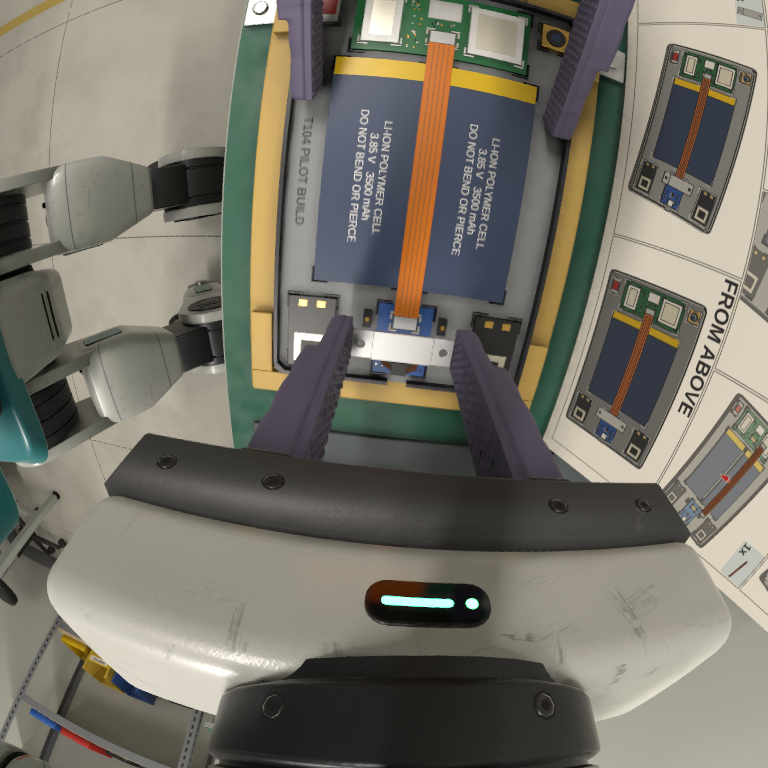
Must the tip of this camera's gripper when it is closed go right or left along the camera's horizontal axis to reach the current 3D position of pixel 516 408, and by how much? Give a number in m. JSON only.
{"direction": "right", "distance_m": 0.036}

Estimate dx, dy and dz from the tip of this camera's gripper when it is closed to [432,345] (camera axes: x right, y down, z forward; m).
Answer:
(0.015, 0.002, -0.005)

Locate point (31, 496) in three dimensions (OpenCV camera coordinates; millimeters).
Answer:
(-2037, 650, 1521)

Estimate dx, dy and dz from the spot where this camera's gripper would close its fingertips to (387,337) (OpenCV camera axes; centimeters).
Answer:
(-0.8, -0.2, -0.7)

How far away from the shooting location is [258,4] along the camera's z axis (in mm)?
142

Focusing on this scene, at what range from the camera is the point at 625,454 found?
8.39 inches

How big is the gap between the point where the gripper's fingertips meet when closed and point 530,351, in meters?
0.09

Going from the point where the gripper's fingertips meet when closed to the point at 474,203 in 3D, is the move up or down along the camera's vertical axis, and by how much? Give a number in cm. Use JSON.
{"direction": "up", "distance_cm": 7.6}

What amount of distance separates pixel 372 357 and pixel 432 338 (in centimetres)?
3.3

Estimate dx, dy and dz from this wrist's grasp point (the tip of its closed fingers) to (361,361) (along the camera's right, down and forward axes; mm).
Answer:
(-24, 8, 33)

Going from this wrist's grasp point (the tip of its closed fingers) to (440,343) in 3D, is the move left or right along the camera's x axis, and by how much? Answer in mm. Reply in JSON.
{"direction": "right", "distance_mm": 20}

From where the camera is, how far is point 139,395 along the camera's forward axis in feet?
1.61

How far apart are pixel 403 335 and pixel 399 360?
0.047 feet

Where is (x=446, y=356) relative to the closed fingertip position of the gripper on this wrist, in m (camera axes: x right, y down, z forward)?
(0.023, 0.007, -0.002)

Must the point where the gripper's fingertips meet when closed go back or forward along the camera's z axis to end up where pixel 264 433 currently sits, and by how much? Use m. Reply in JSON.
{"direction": "back", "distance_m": 0.104}

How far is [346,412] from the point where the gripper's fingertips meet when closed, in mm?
89

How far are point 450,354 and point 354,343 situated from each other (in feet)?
0.17

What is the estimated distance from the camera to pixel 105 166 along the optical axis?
0.35 m

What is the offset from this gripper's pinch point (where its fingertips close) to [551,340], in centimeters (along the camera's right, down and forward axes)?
(10.3, -0.7, 3.8)

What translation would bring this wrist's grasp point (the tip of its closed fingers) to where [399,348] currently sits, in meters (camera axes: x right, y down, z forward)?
(-0.002, 0.003, -0.004)
